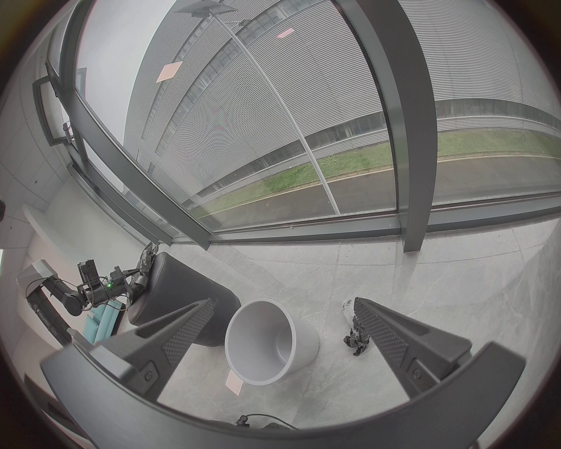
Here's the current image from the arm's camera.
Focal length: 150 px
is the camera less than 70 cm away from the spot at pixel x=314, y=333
yep
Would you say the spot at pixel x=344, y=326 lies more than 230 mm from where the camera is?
yep
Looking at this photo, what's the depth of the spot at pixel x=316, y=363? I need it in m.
0.391 m
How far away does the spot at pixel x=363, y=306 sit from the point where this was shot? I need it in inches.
3.2 in
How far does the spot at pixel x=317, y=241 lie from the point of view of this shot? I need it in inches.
28.2 in
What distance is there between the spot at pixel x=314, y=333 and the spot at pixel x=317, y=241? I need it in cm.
41.2 cm
